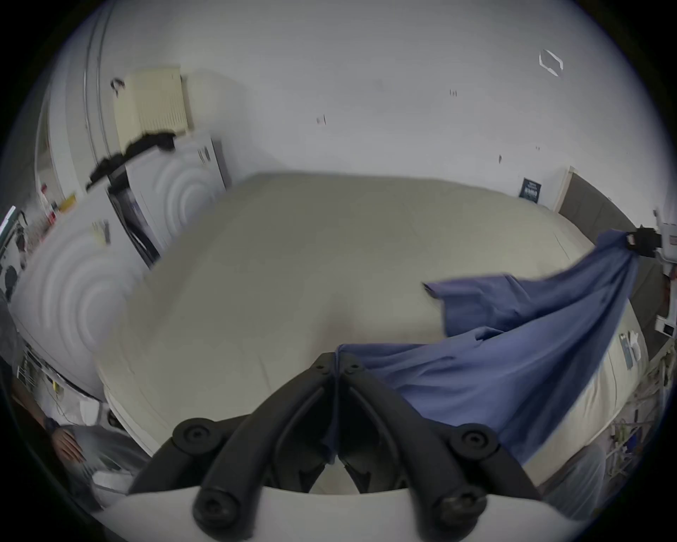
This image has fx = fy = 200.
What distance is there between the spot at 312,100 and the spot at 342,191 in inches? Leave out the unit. 21.1
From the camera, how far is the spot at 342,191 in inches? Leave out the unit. 29.0
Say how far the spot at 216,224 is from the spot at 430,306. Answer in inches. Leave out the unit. 27.3
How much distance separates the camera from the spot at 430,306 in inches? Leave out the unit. 13.6
